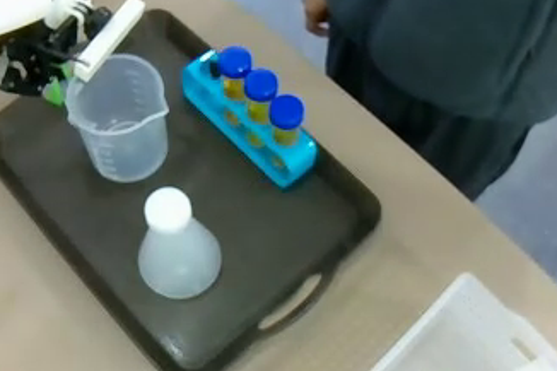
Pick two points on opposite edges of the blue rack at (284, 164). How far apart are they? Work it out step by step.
Real span: about 17.3 cm
Edge pixels: (190, 64), (305, 171)
Span in the image = sqrt((305 - 190)^2 + (171 - 64)^2) = 157 px
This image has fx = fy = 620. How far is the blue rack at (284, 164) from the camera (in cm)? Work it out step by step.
Depth = focal length * real span / span in the image = 620 * 17.3 / 157 = 68.3 cm
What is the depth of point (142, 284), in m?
0.629
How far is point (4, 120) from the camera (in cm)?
68.8
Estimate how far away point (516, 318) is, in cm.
54.3
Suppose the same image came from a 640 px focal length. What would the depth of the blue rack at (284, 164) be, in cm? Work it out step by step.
Depth = focal length * real span / span in the image = 640 * 17.3 / 157 = 70.5 cm
